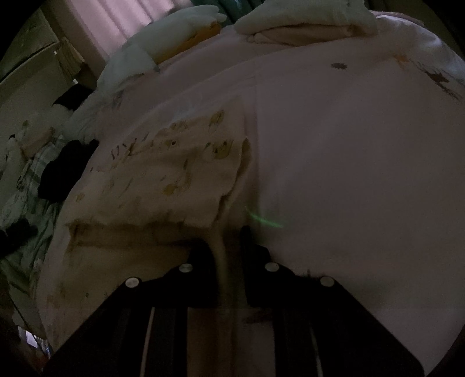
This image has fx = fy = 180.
Of the small cream garment near (x=174, y=173) and the pink bedsheet near (x=348, y=160), the camera is closer to the pink bedsheet.
The camera's distance to the spot at pixel (x=354, y=239) comes out to 0.071m.
The z-distance from the camera to the spot at pixel (x=206, y=93) is 0.260m.
Out of the spot at pixel (x=266, y=122) and the spot at pixel (x=241, y=55), the one further from the camera is the spot at pixel (x=241, y=55).
By my estimate, the spot at pixel (x=280, y=128) is 0.141m from the camera.
Seen from the camera, the spot at pixel (x=233, y=72) lies at a depth of 0.258m.
The distance from the camera to the spot at pixel (x=305, y=263) is 0.077m.
Measured in 3D, the distance from the small cream garment near (x=174, y=173) to the spot at pixel (x=280, y=128) is 0.103m.
